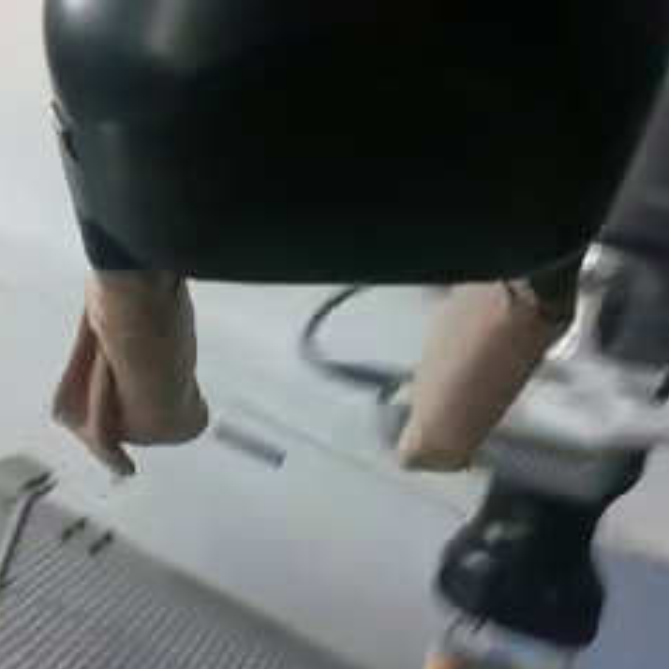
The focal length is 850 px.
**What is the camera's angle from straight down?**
around 75°

